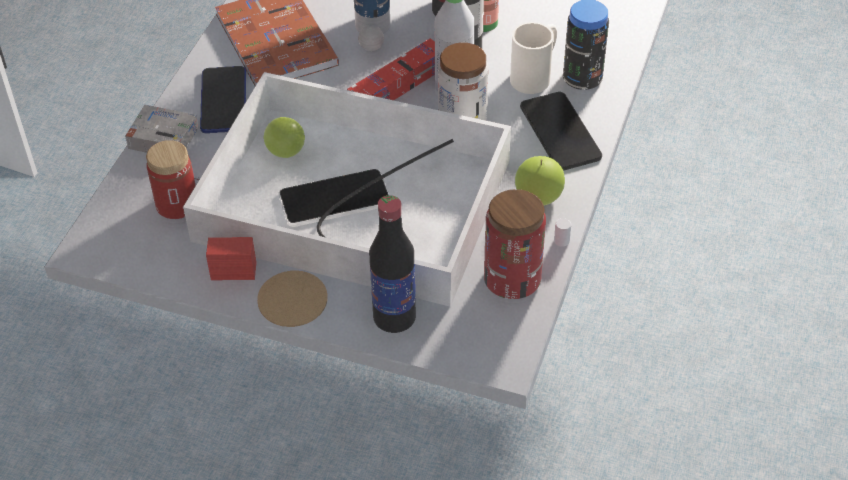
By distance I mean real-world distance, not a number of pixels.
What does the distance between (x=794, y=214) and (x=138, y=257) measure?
1.748 metres

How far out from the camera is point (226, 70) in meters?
2.272

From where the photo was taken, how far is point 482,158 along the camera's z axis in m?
2.140

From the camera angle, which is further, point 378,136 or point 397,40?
point 397,40

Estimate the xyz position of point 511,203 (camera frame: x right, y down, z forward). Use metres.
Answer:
(0.118, -0.049, 1.877)

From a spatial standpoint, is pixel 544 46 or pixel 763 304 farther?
pixel 763 304

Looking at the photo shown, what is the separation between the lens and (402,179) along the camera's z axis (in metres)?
2.112

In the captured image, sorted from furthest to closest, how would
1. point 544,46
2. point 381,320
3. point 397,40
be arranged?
point 397,40, point 544,46, point 381,320

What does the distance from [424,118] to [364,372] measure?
3.102 ft

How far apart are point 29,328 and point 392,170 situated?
4.192ft

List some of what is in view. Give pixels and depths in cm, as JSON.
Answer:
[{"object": "jar", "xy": [170, 177], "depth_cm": 199.6}]

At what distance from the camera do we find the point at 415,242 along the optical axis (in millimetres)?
2028

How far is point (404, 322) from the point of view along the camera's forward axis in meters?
1.911

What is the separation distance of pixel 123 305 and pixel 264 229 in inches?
47.01

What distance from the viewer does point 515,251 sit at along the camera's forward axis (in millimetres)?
1875

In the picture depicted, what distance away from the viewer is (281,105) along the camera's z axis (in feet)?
7.219

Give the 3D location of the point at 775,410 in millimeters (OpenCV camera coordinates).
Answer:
(723, 351, 2857)

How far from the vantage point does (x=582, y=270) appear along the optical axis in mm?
3110
